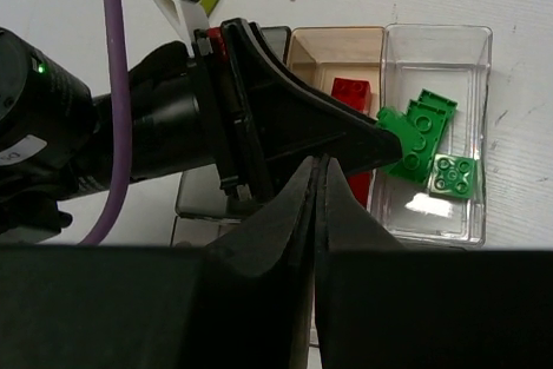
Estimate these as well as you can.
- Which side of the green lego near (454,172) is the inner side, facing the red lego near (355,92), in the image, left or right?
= left
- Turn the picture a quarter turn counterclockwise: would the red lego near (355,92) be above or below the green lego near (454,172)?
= below
